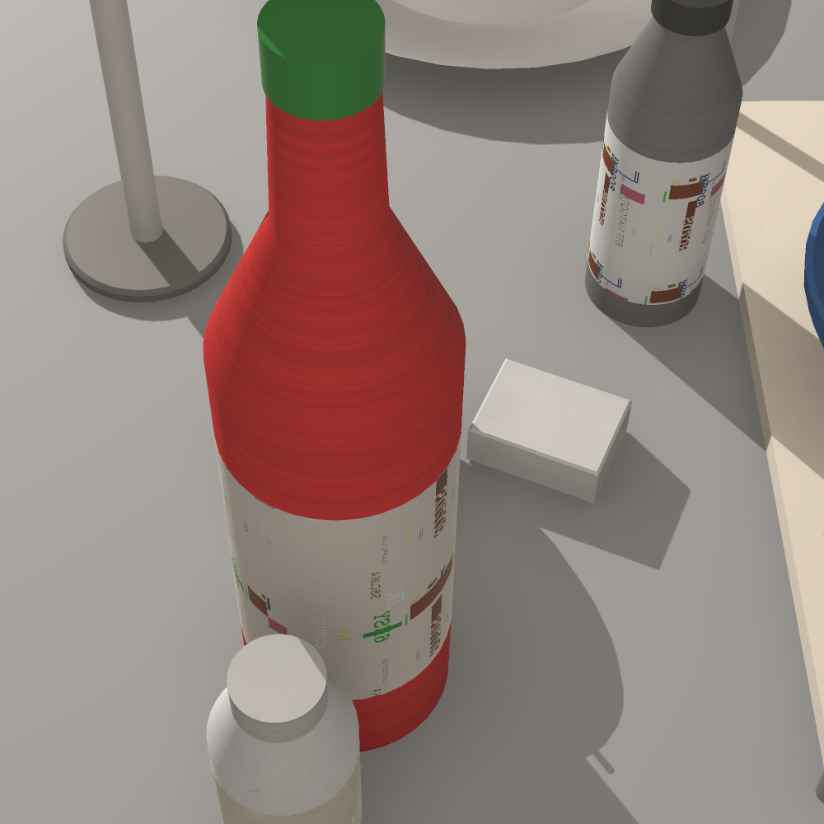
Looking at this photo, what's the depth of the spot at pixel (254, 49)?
84.0 centimeters
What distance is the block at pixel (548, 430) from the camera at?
66.5 centimeters
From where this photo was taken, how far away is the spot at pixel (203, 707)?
61.0 centimeters
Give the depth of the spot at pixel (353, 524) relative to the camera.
48.4 centimeters
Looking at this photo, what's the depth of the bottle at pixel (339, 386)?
44.4 centimeters
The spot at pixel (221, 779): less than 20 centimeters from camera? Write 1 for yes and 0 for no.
0
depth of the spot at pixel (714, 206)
68.3 centimeters
